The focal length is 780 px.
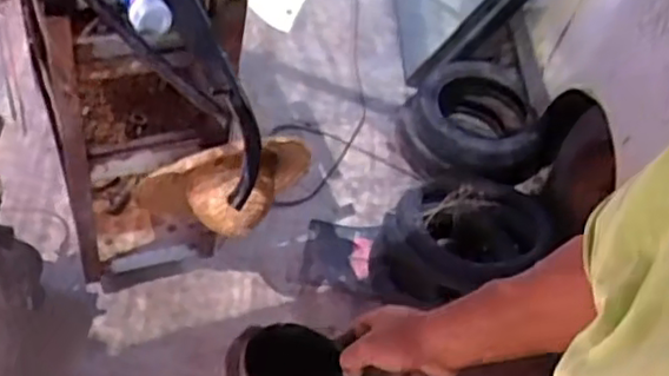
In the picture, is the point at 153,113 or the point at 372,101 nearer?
the point at 153,113

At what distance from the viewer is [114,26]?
4.218ft

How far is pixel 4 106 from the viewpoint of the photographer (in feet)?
7.240

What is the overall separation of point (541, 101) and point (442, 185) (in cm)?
39.9

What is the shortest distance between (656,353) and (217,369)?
5.309 feet

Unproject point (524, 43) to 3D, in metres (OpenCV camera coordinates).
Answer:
(0.577, -0.439, 2.443)

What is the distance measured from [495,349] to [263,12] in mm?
2307

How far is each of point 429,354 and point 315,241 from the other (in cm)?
140.9

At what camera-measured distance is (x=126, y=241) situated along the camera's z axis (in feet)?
6.070

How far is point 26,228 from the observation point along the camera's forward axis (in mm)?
2005

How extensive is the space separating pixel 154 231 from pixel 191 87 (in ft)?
2.352

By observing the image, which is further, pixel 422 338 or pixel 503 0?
pixel 503 0

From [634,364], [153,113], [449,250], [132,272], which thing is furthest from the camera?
[449,250]

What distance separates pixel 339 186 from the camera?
2.282 meters

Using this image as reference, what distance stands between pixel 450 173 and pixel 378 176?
0.763ft

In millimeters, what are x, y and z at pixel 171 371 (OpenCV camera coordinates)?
(-386, 433, 1786)

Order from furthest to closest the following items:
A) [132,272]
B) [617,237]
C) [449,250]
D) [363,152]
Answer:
[363,152]
[449,250]
[132,272]
[617,237]

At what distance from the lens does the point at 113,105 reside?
5.214 feet

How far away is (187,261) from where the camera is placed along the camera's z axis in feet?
6.247

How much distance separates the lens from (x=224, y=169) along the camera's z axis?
147.6 cm

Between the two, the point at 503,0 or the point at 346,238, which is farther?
the point at 503,0

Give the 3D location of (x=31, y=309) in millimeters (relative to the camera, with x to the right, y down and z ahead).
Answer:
(-702, 280, 1741)

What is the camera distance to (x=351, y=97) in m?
2.573
